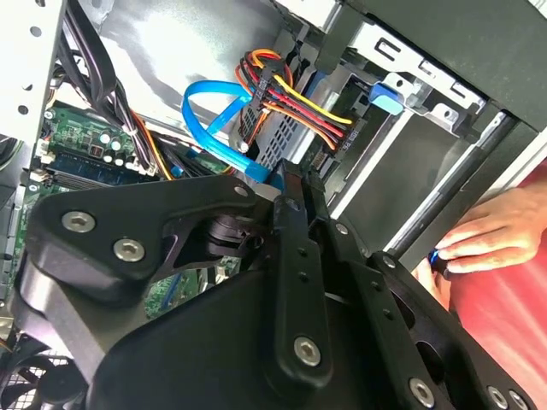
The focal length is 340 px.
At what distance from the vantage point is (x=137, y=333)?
0.062 metres

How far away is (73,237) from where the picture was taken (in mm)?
68

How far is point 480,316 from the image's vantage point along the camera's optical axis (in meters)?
0.538

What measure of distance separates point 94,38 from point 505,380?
20.0 cm

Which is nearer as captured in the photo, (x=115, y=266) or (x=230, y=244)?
(x=115, y=266)

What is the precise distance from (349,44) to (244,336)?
0.394ft

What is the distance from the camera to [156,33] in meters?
0.269

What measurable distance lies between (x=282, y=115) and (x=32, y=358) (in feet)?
1.090

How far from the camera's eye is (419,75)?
5.95 inches

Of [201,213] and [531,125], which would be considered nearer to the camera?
[201,213]

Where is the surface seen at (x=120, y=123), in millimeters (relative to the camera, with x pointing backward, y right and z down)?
(-233, -105, -55)

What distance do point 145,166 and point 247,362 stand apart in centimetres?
23.2

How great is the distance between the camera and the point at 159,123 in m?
0.306

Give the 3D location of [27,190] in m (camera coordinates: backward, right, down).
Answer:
(-0.300, -0.219, -0.010)

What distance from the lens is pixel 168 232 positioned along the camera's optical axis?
0.296ft

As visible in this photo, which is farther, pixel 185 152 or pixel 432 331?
pixel 185 152

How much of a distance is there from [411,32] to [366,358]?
0.406 ft

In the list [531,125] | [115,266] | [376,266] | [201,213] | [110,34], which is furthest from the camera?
[110,34]

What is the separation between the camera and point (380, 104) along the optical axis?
0.538 ft

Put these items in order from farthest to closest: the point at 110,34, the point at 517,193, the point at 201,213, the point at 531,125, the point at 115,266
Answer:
the point at 517,193, the point at 110,34, the point at 531,125, the point at 201,213, the point at 115,266

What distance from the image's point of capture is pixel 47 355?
331 mm

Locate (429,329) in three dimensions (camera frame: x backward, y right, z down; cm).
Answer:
(-10.1, 4.7, 3.8)

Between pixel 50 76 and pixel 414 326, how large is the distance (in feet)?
0.517
